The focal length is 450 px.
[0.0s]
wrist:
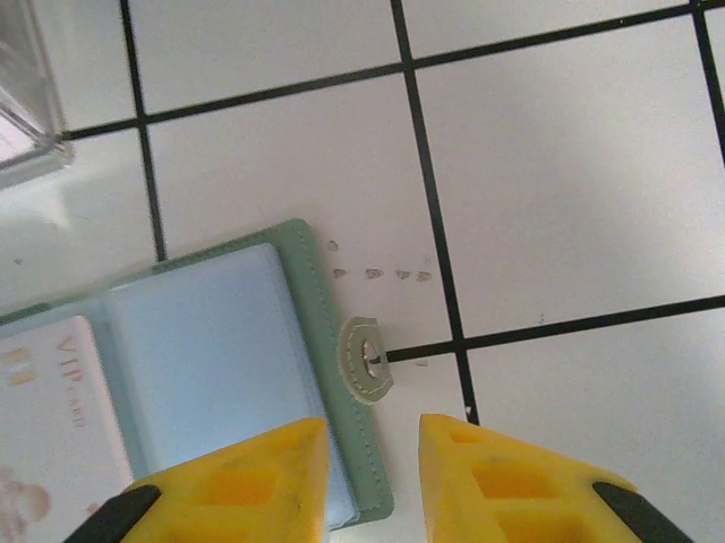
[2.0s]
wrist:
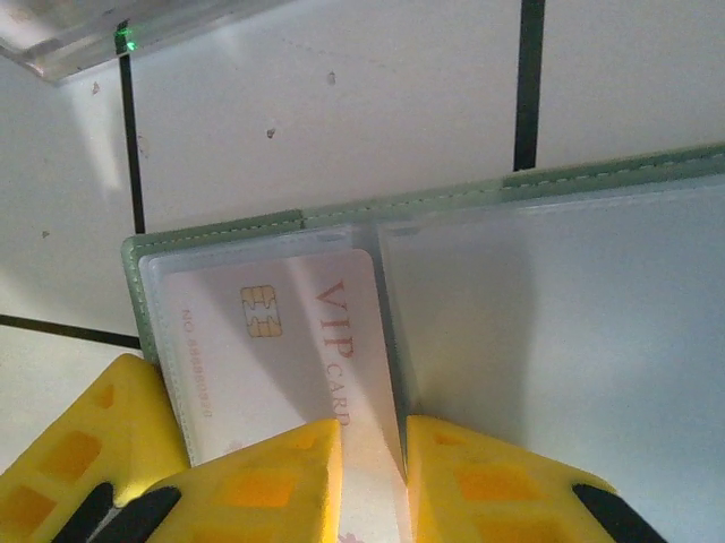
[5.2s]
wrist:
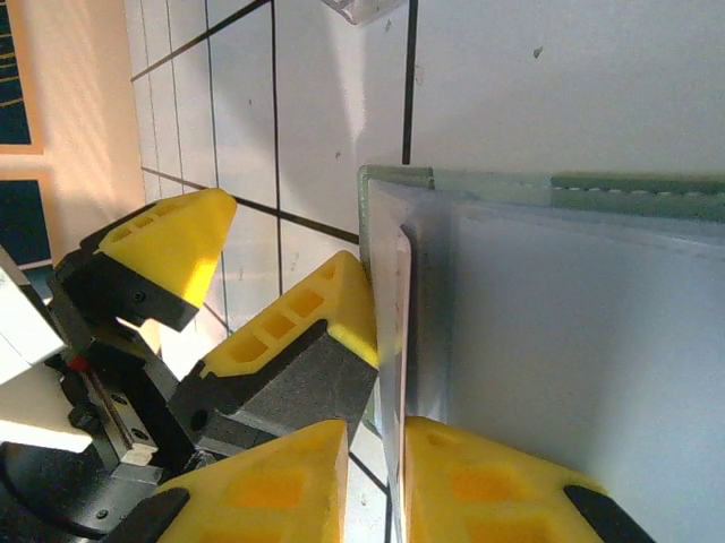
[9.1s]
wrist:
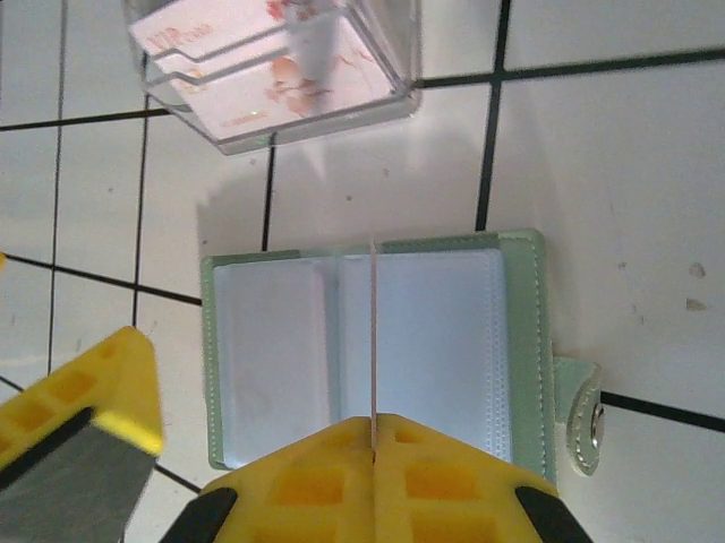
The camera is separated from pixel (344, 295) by 172 millimeters.
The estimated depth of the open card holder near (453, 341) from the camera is 149 millimeters.
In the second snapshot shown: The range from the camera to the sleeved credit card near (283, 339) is 103 millimeters.
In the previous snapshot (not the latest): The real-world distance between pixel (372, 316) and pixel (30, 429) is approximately 109 millimeters.
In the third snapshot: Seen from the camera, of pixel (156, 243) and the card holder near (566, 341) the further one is pixel (156, 243).
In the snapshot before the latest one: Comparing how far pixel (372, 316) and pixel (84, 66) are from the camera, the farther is pixel (84, 66).
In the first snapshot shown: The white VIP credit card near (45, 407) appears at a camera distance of 152 millimeters.
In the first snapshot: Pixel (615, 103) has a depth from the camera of 153 millimeters.
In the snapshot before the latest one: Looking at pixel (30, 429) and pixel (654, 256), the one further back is pixel (30, 429).
